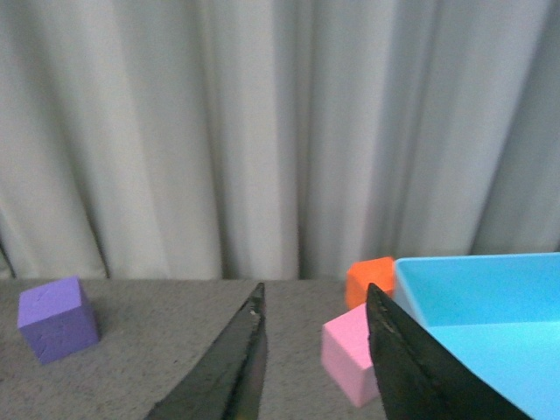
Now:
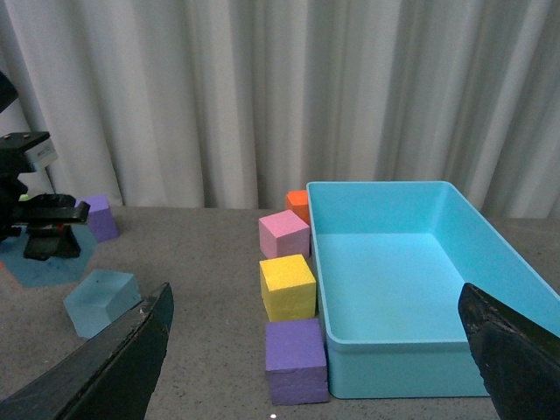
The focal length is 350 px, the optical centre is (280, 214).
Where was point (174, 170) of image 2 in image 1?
[180, 231]
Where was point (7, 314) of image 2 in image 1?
out of view
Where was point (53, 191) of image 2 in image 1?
[6, 261]
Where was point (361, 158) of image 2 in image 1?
[450, 208]
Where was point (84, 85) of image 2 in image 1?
[38, 112]
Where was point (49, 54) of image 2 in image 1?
out of view
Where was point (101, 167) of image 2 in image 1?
[73, 229]
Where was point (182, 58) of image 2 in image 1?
[191, 67]
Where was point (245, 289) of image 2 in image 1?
out of view
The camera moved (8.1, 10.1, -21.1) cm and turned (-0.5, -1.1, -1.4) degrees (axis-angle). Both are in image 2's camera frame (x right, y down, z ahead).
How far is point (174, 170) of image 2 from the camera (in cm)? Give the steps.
In image 1: (180, 231)
Lens distortion: small
Corrected for the turn = (180, 231) rotated by (0.5, 1.1, 1.4) degrees = (187, 226)
Parallax in y = 226 - 170 = 56 px
Pixels from centre = 226 - 214 = 12 px
Depth = (focal length · move down - pixels from centre · move ahead) / parallax = (350 · 10.1 - 12 · (-21.1)) / 56 = (3535 - (-253.2)) / 56 = 3788.2 / 56 = 67.6 cm
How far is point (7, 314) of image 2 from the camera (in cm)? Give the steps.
In image 1: out of view, so can't triangulate
Depth ≈ 46.7 cm
